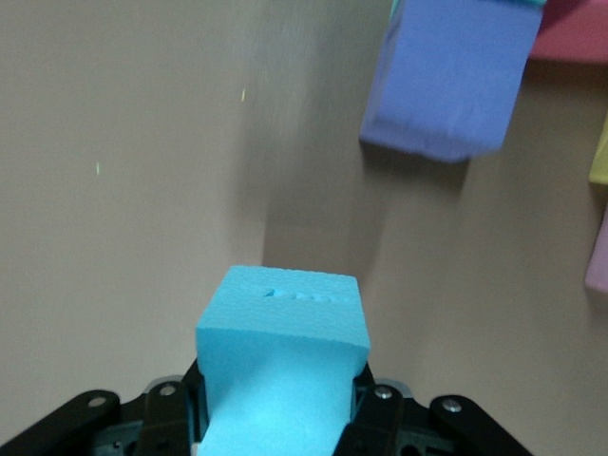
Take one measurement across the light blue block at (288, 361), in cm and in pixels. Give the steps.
Physical size ≈ 5.5 cm
Opposite edges: (198, 361), (365, 361)
Size in the image = 365 − 198 = 167 px
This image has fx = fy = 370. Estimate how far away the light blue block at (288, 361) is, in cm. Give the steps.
Distance from the camera = focal length × physical size / size in the image = 370 × 5.5 / 167 = 12.2 cm
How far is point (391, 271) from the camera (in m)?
0.227
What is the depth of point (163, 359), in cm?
23.4
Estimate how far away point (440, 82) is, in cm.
15.9
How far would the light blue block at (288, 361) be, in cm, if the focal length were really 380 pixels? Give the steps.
Distance from the camera = focal length × physical size / size in the image = 380 × 5.5 / 167 = 12.5 cm
